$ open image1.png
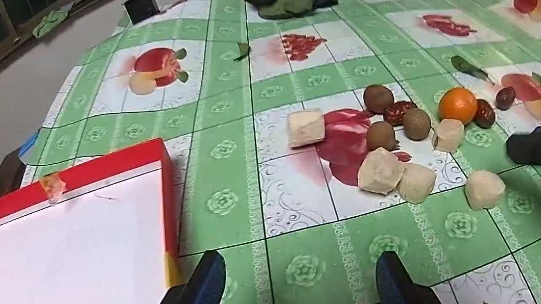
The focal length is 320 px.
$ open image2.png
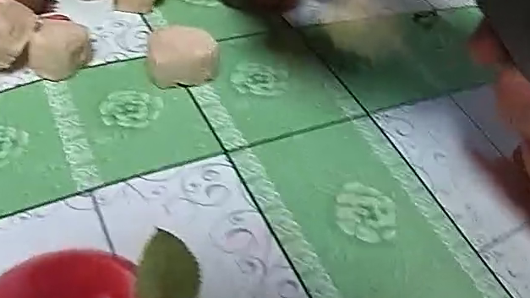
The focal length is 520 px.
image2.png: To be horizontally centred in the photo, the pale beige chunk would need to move right.
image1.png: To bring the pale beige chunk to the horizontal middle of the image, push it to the left.
